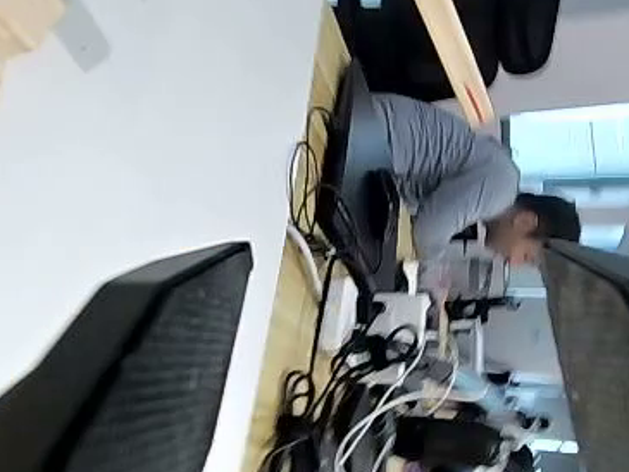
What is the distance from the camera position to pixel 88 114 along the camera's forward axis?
0.294 metres

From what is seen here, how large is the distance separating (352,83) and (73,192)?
0.482 m

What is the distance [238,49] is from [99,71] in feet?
0.528

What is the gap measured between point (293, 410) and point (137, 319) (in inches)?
19.50

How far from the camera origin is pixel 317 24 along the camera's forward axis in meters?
0.613

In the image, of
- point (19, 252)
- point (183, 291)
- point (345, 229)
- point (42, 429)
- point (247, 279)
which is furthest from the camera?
point (345, 229)

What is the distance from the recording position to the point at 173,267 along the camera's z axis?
0.086 metres

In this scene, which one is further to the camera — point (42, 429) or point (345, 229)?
point (345, 229)

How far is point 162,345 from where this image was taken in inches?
2.93

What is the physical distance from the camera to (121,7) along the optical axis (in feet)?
1.037

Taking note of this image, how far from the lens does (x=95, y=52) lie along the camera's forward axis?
0.298m

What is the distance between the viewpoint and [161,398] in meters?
0.075

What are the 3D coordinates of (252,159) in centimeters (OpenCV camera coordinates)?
(-5.1, -6.6, 45.7)

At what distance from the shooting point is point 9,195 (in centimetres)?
25.2

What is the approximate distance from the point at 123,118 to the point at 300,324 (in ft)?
1.050

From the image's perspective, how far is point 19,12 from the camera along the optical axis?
0.759 ft

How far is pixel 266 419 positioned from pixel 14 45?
0.372m

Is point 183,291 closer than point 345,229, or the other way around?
point 183,291

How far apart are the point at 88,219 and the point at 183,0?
17.3 cm

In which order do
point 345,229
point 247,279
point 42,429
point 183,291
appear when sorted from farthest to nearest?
point 345,229, point 247,279, point 183,291, point 42,429

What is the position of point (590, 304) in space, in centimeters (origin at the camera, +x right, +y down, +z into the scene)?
(4.2, 1.1, 7.5)

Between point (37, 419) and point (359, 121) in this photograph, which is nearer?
point (37, 419)

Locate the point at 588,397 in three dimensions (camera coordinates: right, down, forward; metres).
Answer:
(0.043, 0.026, 0.078)
